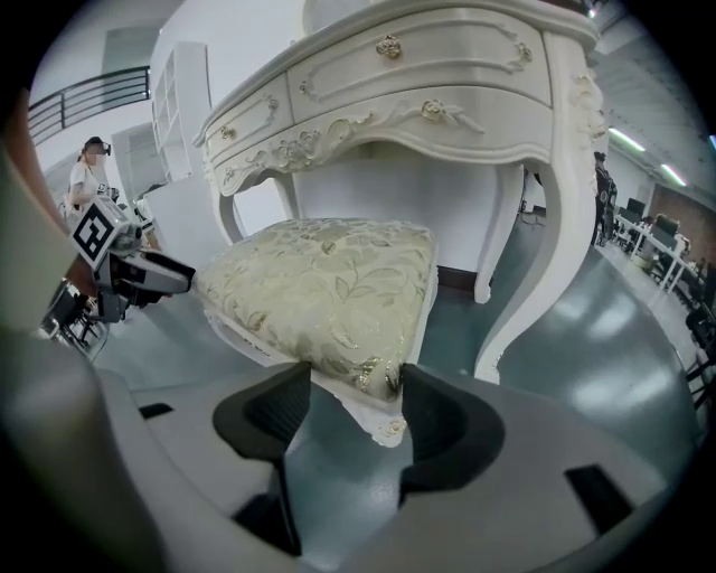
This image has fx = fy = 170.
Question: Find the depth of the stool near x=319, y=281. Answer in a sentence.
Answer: The distance between the lens and the stool near x=319, y=281 is 0.12 m.

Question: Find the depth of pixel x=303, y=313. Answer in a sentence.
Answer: The distance between the lens and pixel x=303, y=313 is 0.10 m.

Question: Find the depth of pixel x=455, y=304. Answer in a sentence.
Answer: The distance between the lens and pixel x=455, y=304 is 0.60 m.

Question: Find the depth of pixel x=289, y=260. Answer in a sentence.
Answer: The distance between the lens and pixel x=289, y=260 is 0.13 m.

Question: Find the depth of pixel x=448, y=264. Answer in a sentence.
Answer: The distance between the lens and pixel x=448, y=264 is 0.65 m.

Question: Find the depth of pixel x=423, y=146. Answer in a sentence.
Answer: The distance between the lens and pixel x=423, y=146 is 0.17 m.

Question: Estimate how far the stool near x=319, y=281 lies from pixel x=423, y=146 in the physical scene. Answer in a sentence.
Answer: The real-world distance between pixel x=423, y=146 and the stool near x=319, y=281 is approximately 0.21 m.

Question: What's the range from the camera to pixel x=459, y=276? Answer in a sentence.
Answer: Pixel x=459, y=276 sits 0.63 m from the camera.

